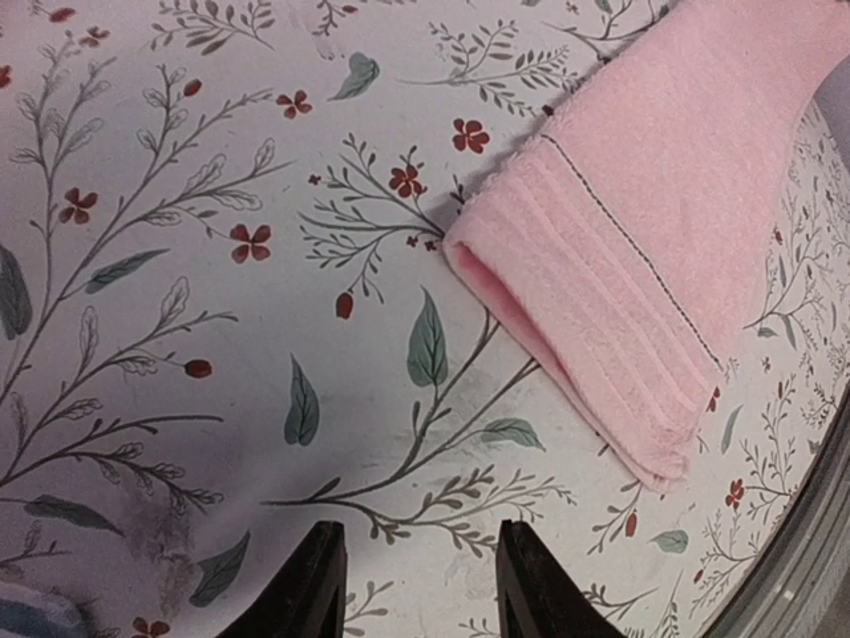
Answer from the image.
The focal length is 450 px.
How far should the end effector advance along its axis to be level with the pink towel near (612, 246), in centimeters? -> 11.6
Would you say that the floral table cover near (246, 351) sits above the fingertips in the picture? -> yes
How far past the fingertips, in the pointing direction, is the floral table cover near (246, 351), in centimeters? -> 4.9
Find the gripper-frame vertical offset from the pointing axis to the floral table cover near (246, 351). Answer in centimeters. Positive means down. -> -2.1
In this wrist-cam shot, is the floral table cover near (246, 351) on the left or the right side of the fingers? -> left
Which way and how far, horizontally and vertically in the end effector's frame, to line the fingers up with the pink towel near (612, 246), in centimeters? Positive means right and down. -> (8.3, -3.4)
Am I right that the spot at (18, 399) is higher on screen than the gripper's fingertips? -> yes
